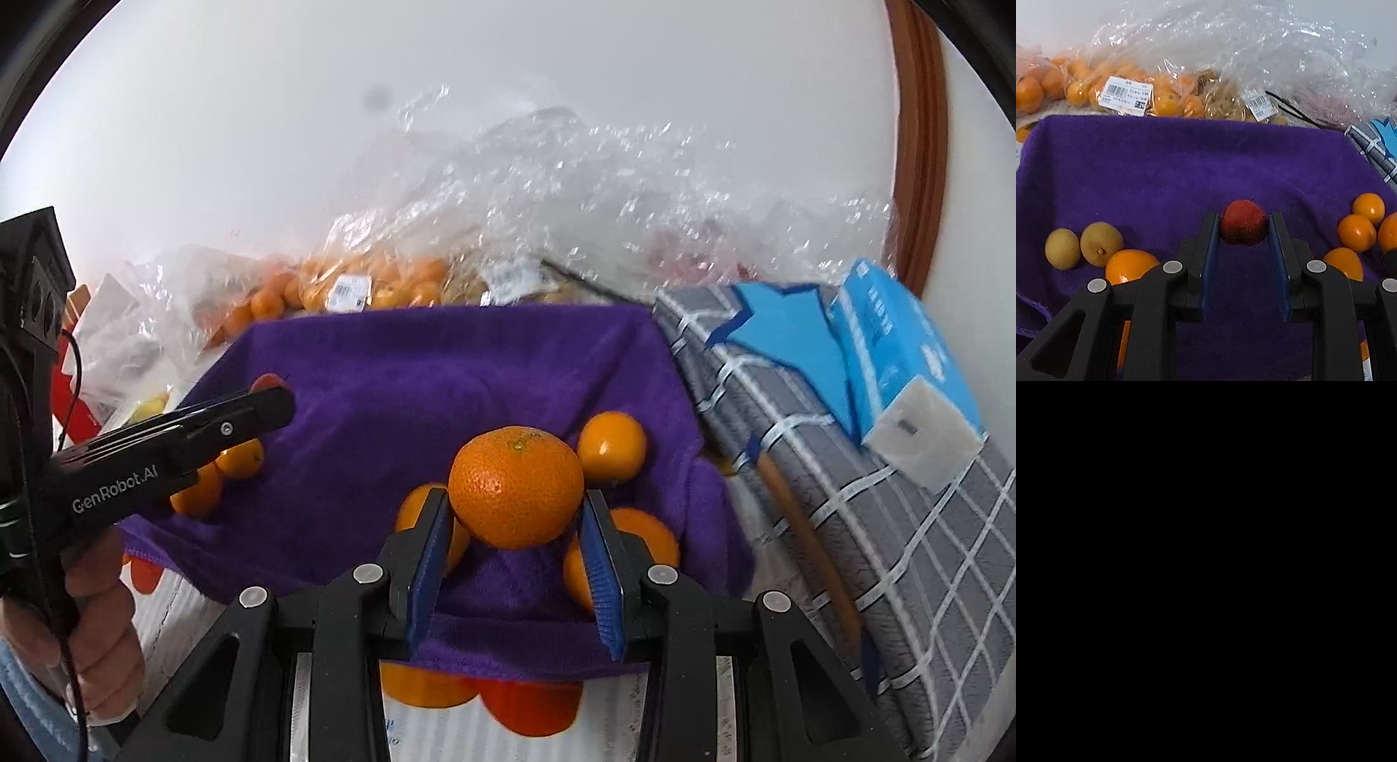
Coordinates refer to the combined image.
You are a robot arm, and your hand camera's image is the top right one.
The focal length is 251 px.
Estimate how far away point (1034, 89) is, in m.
0.20
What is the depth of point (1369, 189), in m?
0.25
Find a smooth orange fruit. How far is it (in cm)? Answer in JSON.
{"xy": [1129, 266], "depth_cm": 11.1}
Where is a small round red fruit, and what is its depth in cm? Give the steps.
Location: (1243, 222)
Opposite edges: (1242, 244), (1245, 200)
Size in the image = √((1245 - 1242)² + (244 - 200)²) = 44 px
Actual size ≈ 2.1 cm
Distance = focal length · actual size / size in the image = 251 · 2.1 / 44 = 12.0 cm
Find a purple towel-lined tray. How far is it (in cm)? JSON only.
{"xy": [1182, 166], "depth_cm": 21.7}
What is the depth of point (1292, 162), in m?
0.26
